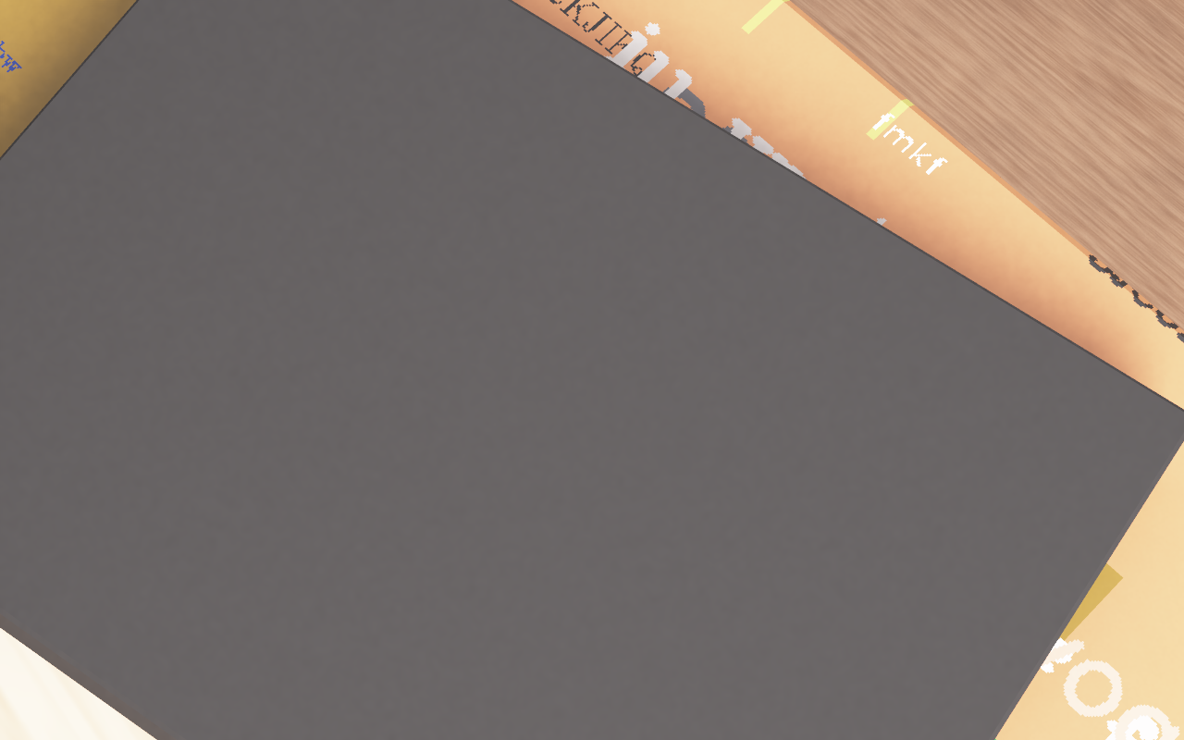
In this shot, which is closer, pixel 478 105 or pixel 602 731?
pixel 602 731

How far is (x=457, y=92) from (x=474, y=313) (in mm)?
42

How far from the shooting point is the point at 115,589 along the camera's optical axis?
1.262ft

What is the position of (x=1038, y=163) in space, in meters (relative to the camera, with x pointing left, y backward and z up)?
(-0.235, -1.239, 0.109)

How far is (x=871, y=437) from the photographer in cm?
39.4

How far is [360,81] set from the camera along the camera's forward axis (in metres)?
0.419

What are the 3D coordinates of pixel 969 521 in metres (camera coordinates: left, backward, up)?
(-0.062, -0.389, -0.025)

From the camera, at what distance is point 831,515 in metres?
0.389

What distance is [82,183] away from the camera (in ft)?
1.349

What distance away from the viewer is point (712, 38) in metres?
0.453

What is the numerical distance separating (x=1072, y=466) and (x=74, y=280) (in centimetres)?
17.2

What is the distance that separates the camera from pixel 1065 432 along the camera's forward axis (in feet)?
1.295

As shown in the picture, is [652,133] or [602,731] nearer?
[602,731]

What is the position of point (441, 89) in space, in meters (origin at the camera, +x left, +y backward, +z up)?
(0.027, -0.418, 0.050)

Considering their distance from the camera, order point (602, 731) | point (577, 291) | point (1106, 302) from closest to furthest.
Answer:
point (602, 731) < point (577, 291) < point (1106, 302)

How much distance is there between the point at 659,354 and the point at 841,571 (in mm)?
48

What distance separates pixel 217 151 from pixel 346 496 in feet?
0.224

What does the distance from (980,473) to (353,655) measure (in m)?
0.108

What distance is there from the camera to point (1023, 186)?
1.234 m

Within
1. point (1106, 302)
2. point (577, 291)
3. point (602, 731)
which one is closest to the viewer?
point (602, 731)

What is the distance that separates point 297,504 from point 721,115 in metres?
0.117

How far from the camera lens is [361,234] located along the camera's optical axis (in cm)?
40.8

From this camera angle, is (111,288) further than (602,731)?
Yes
